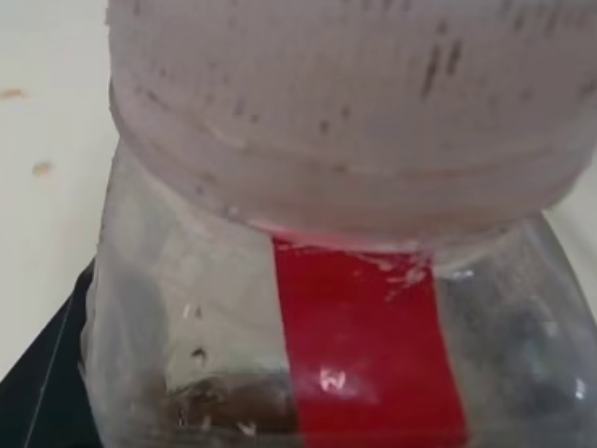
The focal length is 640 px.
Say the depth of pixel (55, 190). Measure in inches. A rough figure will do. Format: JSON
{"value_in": 12}

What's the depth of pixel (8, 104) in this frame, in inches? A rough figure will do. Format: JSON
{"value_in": 14}

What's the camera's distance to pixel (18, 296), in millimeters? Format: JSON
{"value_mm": 245}

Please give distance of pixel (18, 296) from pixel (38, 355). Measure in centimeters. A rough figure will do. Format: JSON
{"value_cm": 19}

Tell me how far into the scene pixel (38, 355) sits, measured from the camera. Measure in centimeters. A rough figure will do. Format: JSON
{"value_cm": 7}

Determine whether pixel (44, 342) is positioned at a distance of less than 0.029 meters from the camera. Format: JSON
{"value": false}

